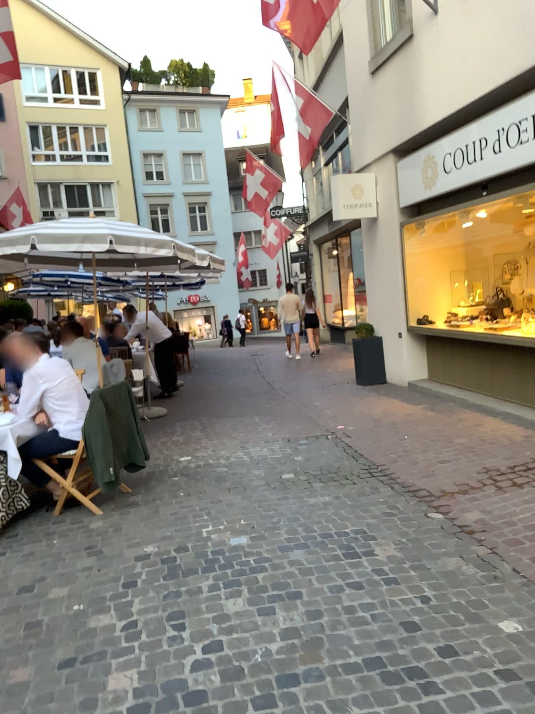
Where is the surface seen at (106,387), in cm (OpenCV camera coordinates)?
(-118, 28, 438)

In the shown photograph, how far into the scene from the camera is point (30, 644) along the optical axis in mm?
2621

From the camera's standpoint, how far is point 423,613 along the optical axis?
262 centimetres

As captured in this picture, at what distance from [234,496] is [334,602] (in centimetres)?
165

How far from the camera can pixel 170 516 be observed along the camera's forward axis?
402 cm

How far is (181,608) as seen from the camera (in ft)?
9.13

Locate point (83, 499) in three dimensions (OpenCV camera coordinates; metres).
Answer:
(-1.26, 1.04, 4.12)

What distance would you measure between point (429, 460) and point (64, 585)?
2.91 meters

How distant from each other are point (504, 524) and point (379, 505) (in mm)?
803

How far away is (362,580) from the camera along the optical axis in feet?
9.68

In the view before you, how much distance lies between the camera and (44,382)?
4324mm

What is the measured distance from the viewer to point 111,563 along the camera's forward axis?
3.36 m

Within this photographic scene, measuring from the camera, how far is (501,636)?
2.44 metres

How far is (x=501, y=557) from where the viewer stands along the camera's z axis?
3170mm

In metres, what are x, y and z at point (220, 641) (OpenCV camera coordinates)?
(-0.19, 1.22, 2.50)

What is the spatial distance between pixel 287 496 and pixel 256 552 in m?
0.95

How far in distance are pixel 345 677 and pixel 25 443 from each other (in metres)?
2.87
